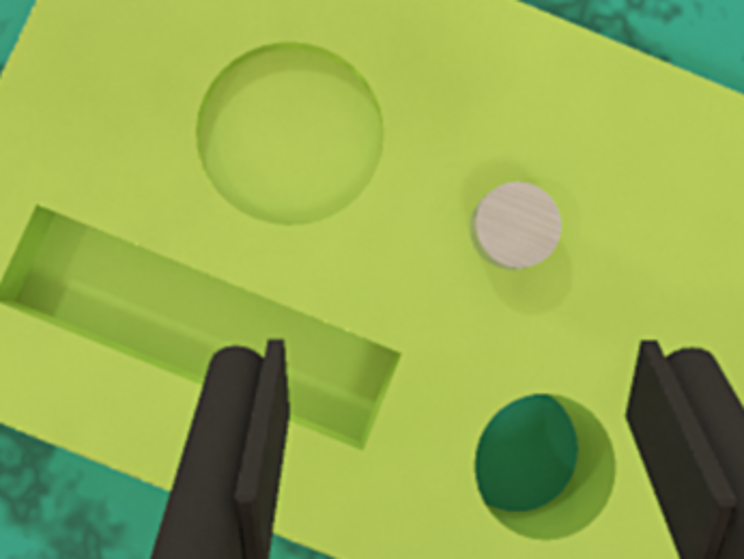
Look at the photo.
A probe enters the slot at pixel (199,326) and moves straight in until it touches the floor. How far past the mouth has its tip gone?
0.5 inches.
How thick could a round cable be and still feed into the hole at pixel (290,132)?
1.6 inches.
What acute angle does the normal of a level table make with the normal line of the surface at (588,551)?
0 degrees.
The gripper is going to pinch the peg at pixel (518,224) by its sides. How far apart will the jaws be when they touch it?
0.7 inches.
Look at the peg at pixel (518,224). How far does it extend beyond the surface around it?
0.3 inches.
